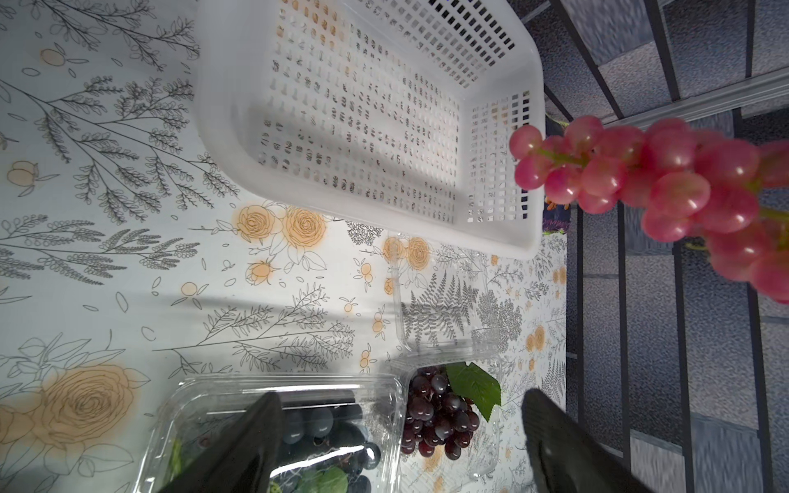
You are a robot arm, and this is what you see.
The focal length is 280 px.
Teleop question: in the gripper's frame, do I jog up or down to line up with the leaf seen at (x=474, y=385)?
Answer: down
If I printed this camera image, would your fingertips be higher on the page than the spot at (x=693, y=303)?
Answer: no
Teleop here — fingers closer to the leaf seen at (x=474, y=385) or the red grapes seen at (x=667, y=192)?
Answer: red grapes
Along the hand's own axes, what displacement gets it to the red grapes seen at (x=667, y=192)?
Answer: right: 4.4 inches, up: 2.1 inches, forward: 2.0 inches
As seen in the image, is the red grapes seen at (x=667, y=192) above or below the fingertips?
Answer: above
